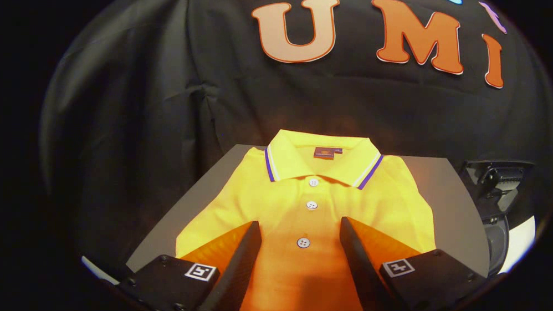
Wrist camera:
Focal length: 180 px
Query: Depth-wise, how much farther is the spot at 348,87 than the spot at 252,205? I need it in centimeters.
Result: ~35.1 cm
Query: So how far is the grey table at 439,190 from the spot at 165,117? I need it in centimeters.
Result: ~76.1 cm
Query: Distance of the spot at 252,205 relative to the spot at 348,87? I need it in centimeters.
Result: ~56.1 cm
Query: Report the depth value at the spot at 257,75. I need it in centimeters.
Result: ~63.7 cm
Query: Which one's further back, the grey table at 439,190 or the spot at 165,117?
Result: the spot at 165,117
